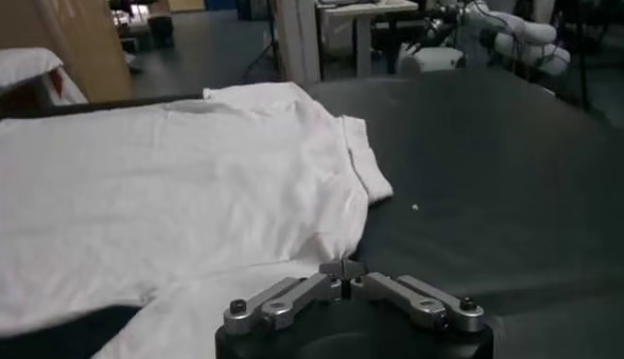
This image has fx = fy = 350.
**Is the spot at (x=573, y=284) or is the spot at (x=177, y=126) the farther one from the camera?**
the spot at (x=177, y=126)

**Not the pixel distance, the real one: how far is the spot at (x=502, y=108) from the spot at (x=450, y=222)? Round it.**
around 25 cm

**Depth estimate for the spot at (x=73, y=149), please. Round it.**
around 53 cm

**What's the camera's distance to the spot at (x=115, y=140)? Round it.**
around 54 cm

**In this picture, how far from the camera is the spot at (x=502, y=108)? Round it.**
around 48 cm

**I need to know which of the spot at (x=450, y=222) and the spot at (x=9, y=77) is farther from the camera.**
the spot at (x=9, y=77)

